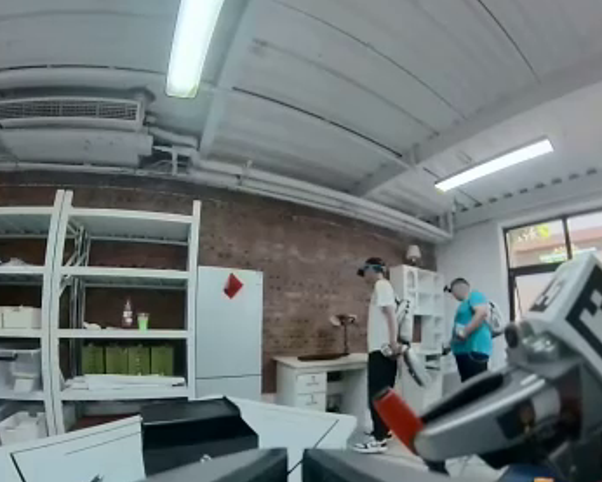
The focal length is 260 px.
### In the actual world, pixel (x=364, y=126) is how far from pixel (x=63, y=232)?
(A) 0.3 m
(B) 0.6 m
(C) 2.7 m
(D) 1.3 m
C

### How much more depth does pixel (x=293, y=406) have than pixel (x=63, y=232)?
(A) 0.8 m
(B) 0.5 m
B

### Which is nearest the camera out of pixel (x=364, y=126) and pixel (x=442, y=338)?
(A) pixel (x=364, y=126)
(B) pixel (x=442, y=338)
A

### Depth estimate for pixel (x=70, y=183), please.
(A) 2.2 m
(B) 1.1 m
A

